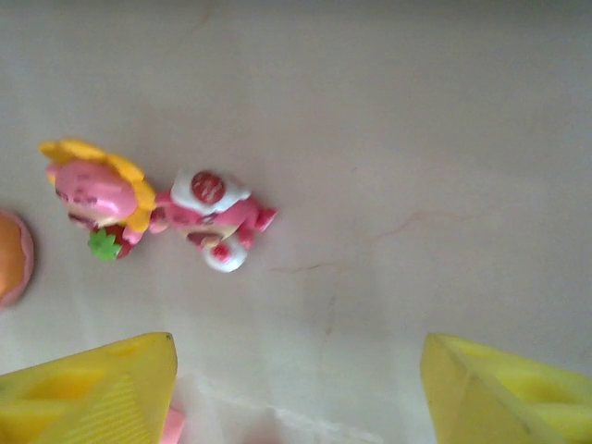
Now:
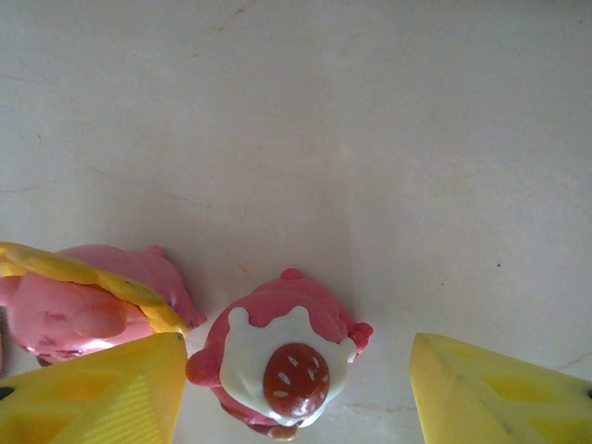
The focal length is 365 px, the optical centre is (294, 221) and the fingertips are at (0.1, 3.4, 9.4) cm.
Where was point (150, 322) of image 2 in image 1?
[136, 194]
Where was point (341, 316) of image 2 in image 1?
[253, 206]
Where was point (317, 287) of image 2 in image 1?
[241, 185]
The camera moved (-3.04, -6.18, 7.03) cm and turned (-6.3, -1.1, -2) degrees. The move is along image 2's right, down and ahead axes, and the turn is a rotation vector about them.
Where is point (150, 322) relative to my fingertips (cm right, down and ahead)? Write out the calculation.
Same point in image 1: (136, 194)
Lens distortion: small
Without the rotation = (136, 194) rotated by (6.3, 1.1, 2) degrees = (144, 148)
Disparity in y = 148 - 322 = -174 px
Pixels from centre = 148 - 221 = -73 px
Depth = (focal length * move down - pixels from centre * move ahead) / disparity = (365 * (-6.18) - (-73) * 7.03) / (-174) = (-2255.7 - (-513.19)) / (-174) = -1742.51 / (-174) = 10.0 cm
Right of the camera = (x - centre x) * depth / focal length = (150 - 294) * 10.0 / 365 = -3.9 cm
Down from the camera = (y - centre y) * depth / focal length = (322 - 221) * 10.0 / 365 = 2.8 cm
Offset = (right, down, depth) - fingertips = (-3.9, 2.8, 10.0) - (0.1, 3.4, 9.4) = (-4.0, -0.6, 0.6) cm
Between the fingers? maybe
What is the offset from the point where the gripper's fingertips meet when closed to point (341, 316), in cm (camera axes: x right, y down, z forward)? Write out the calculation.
Same point in image 1: (253, 206)
Lens distortion: small
Without the rotation = (253, 206) rotated by (6.3, 1.1, 2) degrees = (261, 164)
Disparity in y = 164 - 316 = -152 px
Pixels from centre = 164 - 221 = -57 px
Depth = (focal length * move down - pixels from centre * move ahead) / disparity = (365 * (-6.18) - (-57) * 7.03) / (-152) = (-2255.7 - (-400.71)) / (-152) = -1854.99 / (-152) = 12.2 cm
Right of the camera = (x - centre x) * depth / focal length = (341 - 294) * 12.2 / 365 = 1.6 cm
Down from the camera = (y - centre y) * depth / focal length = (316 - 221) * 12.2 / 365 = 3.2 cm
Offset = (right, down, depth) - fingertips = (1.6, 3.2, 12.2) - (0.1, 3.4, 9.4) = (1.5, -0.2, 2.8) cm
Between the fingers? no
